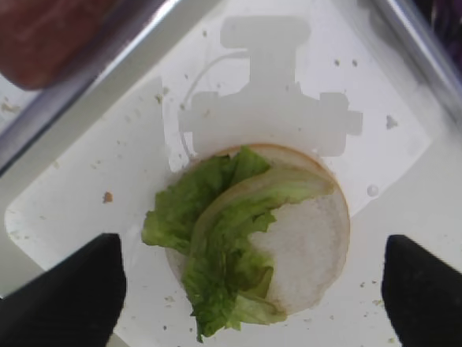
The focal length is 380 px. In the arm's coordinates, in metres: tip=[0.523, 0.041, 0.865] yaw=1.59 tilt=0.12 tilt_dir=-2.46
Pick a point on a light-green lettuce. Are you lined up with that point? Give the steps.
Light-green lettuce: pixel (225, 241)
Where the gripper would land: (262, 201)
Offset right in the image ≈ -0.016 m
Offset up in the image ≈ -0.020 m
Image right, in the arm's axes = (cos(yaw), sin(yaw)) = (cos(1.59), sin(1.59)) = (-0.019, 1.000)
Image up, in the arm's axes = (-sin(yaw), cos(yaw)) = (-1.000, -0.019)
Move = offset right × image right + offset up × image up = -0.016 × (-0.019, 1.000) + (-0.020) × (-1.000, -0.019) = (0.020, -0.016) m
Goal = tip + move = (0.523, 0.041) + (0.020, -0.016) = (0.543, 0.025) m
Length of the move = √(0.020² + (-0.016)²) = 0.026 m
Lined up (within 0.02 m)? 0.026 ≥ 0.02, so no
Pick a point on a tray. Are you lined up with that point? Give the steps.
Tray: pixel (410, 209)
Where the gripper would land: (262, 201)
Offset right in the image ≈ 0.077 m
Offset up in the image ≈ -0.017 m
Image right, in the arm's axes = (cos(yaw), sin(yaw)) = (cos(1.59), sin(1.59)) = (-0.019, 1.000)
Image up, in the arm's axes = (-sin(yaw), cos(yaw)) = (-1.000, -0.019)
Move = offset right × image right + offset up × image up = 0.077 × (-0.019, 1.000) + (-0.017) × (-1.000, -0.019) = (0.016, 0.077) m
Goal = tip + move = (0.523, 0.041) + (0.016, 0.077) = (0.539, 0.118) m
Length of the move = √(0.016² + 0.077²) = 0.079 m
Lined up (within 0.02 m)? 0.079 ≥ 0.02, so no
